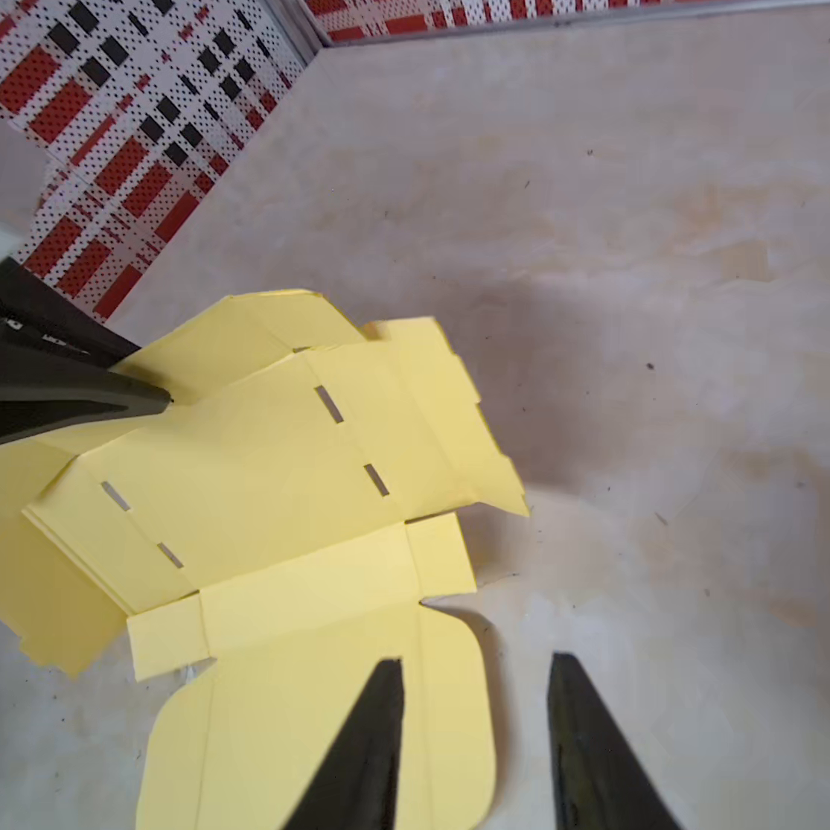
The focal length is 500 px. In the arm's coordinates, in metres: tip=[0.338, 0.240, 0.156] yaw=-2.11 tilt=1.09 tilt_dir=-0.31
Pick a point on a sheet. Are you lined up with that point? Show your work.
Sheet: at (272, 472)
Spot straight below the gripper: (601, 722)
Error right in the image ≈ -0.139 m
Error up in the image ≈ 0.102 m
Image right, in the arm's axes = (cos(yaw), sin(yaw)) = (cos(-2.11), sin(-2.11)) = (-0.513, -0.858)
Image up, in the arm's axes = (-sin(yaw), cos(yaw)) = (0.858, -0.513)
Move = error right * image right + error up * image up = -0.139 * (-0.513, -0.858) + 0.102 * (0.858, -0.513) = (0.159, 0.067) m
Target = tip + move = (0.338, 0.240) + (0.159, 0.067) = (0.497, 0.307) m
Length of the move = sqrt(0.159^2 + 0.067^2) = 0.173 m
Lined up (within 0.02 m)? 0.173 >= 0.02, so no
